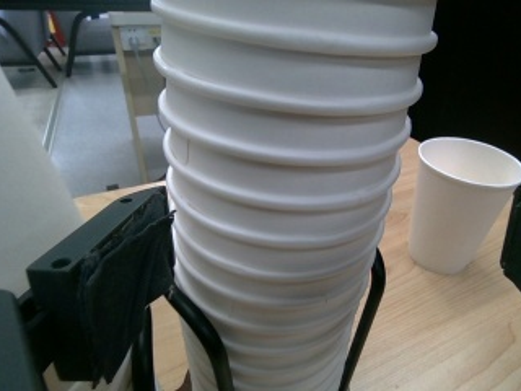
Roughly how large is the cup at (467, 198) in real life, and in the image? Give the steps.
Actual span ~ 12.6 cm
Edges: (459, 272), (474, 140)
Span in pixels = sqrt((474 - 459)**2 + (272 - 140)**2) = 133 px
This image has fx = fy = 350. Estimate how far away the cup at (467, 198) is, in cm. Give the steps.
Depth = focal length * actual span / span in pixels = 350 * 12.6 / 133 = 33.2 cm
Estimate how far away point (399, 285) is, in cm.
32.4
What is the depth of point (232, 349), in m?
0.137
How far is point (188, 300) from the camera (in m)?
0.128
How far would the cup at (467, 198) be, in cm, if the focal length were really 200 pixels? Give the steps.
Depth = focal length * actual span / span in pixels = 200 * 12.6 / 133 = 18.9 cm
